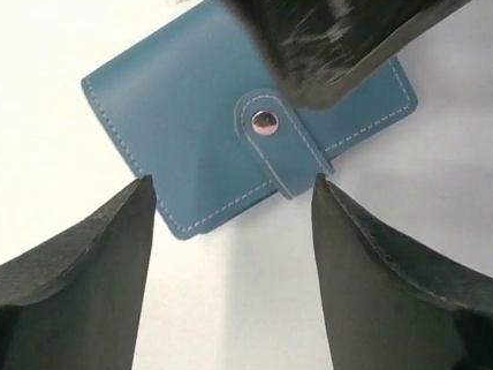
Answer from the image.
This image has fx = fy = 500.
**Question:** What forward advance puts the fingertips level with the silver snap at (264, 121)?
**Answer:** Approx. 1.4 in.

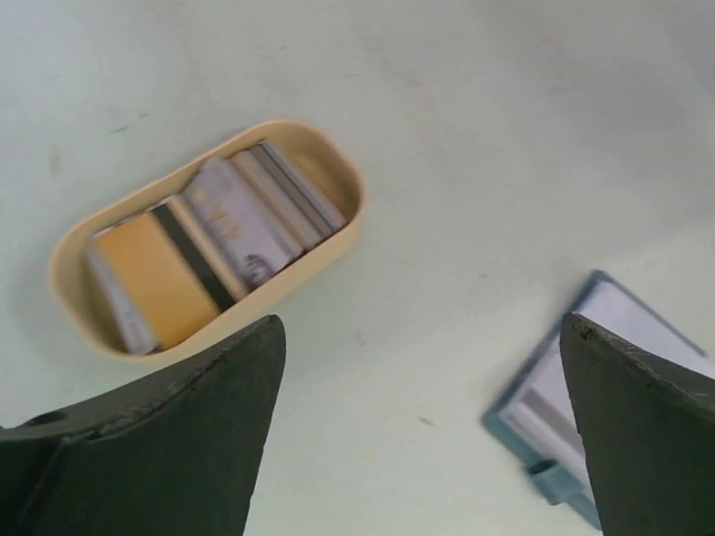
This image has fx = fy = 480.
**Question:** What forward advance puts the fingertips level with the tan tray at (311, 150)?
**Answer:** Approx. 8.2 in.

